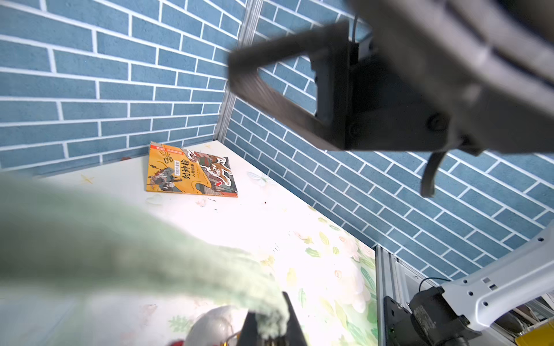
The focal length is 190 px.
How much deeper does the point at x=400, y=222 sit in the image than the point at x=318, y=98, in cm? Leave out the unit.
52.1
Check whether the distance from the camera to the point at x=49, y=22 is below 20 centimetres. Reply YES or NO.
NO.
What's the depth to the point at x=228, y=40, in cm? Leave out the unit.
60.6
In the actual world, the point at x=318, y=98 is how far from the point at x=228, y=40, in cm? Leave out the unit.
65.2
